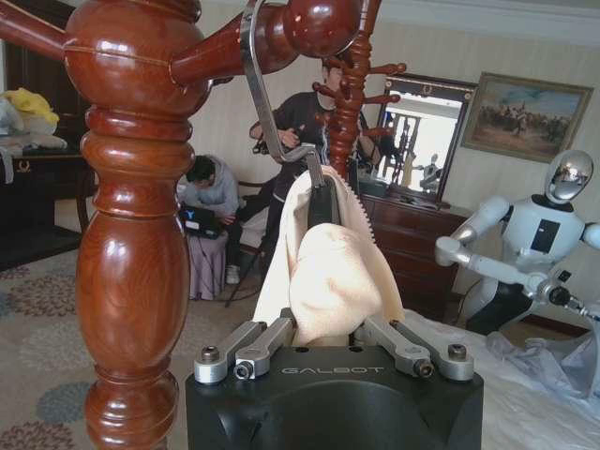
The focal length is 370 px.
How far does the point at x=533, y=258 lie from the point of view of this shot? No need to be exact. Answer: 1.6m or so.
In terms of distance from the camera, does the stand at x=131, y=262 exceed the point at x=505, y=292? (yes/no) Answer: No
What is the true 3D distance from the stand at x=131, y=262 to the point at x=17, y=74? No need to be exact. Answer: I get 4.3m.
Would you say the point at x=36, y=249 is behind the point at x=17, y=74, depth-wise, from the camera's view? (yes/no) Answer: No
